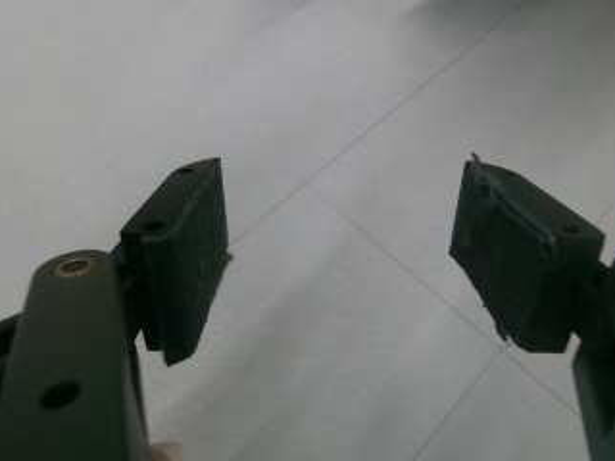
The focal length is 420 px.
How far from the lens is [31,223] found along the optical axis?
163 mm

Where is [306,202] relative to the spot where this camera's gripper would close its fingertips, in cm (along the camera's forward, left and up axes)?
(5.7, 0.7, 0.6)

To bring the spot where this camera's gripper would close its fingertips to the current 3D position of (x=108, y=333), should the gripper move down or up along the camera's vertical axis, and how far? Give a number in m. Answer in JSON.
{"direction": "down", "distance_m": 0.020}

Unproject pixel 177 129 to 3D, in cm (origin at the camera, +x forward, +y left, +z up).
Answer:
(18.3, 5.7, 4.4)

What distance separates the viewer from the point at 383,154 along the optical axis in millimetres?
174

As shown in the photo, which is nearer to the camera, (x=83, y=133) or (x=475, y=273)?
(x=475, y=273)

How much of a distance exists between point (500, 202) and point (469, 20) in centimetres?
16.5

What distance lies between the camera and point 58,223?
16.2 cm

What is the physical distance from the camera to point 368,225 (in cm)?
15.9

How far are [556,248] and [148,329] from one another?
0.261 ft

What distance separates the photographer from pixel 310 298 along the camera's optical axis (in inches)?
5.78

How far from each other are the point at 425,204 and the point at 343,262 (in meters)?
0.041

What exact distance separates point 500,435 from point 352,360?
0.050m

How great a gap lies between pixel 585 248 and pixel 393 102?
0.128m

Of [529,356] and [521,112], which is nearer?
[529,356]

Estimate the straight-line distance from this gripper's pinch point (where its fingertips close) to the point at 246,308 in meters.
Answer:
0.057

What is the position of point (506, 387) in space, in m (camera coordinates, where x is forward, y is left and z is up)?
(0.132, -0.064, -0.050)

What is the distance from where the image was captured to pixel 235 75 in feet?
0.645

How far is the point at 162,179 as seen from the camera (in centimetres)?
17.1

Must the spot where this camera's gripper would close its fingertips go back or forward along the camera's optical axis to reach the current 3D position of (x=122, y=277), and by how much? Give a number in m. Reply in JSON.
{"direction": "back", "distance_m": 0.026}

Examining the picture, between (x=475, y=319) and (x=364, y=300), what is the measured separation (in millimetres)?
39

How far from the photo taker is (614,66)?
7.66 inches

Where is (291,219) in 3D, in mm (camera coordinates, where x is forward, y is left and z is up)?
(161, 6, 4)

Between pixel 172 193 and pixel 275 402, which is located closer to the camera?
pixel 172 193

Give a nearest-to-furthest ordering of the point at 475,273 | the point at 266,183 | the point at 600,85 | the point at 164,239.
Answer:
the point at 164,239, the point at 475,273, the point at 266,183, the point at 600,85

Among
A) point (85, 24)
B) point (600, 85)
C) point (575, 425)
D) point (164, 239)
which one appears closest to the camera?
point (164, 239)

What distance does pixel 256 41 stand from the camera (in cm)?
20.7
